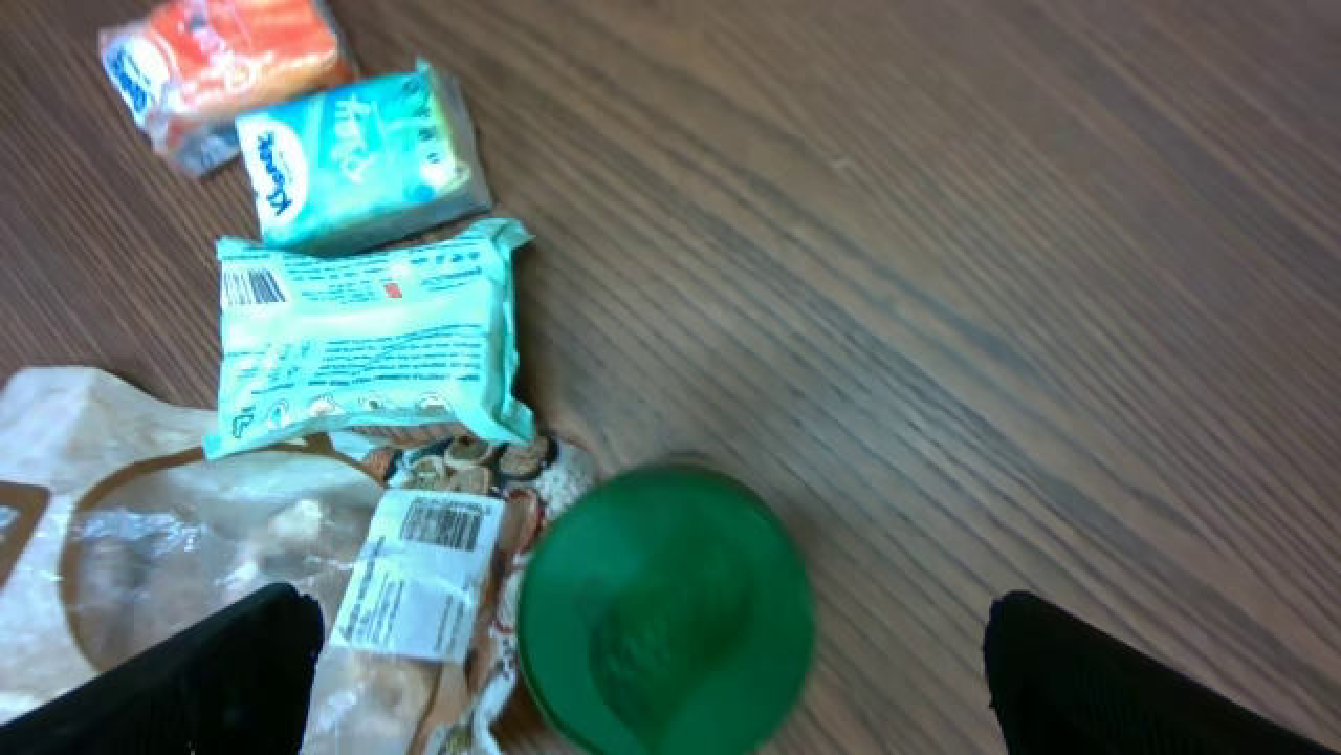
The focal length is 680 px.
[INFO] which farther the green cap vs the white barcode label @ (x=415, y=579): The white barcode label.
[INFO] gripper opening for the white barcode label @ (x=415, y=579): 37 mm.
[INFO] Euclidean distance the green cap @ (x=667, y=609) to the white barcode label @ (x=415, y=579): 93 mm.
